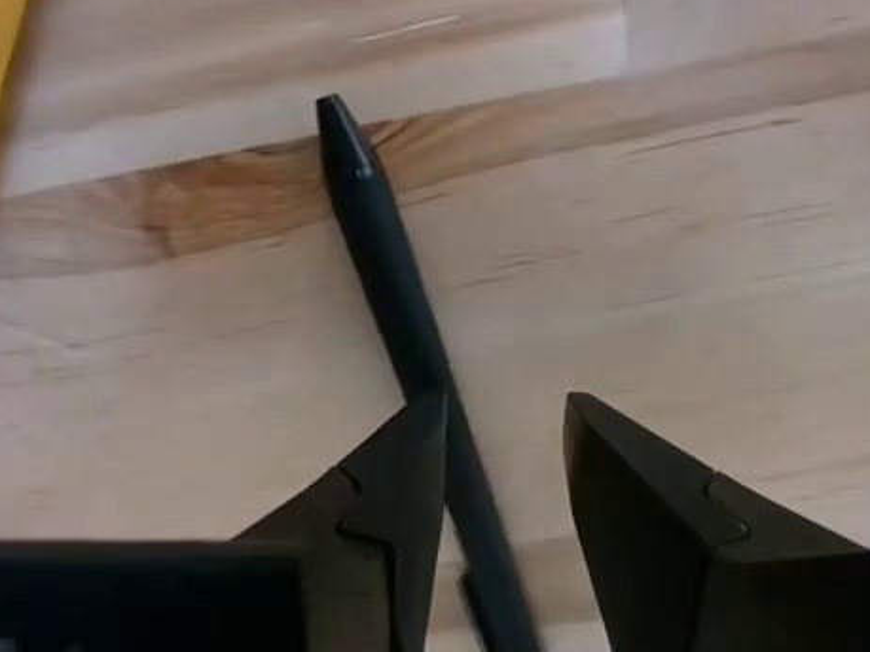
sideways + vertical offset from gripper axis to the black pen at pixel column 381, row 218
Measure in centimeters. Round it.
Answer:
left 2; up 4
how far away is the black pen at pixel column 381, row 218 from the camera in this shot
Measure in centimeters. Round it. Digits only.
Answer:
10
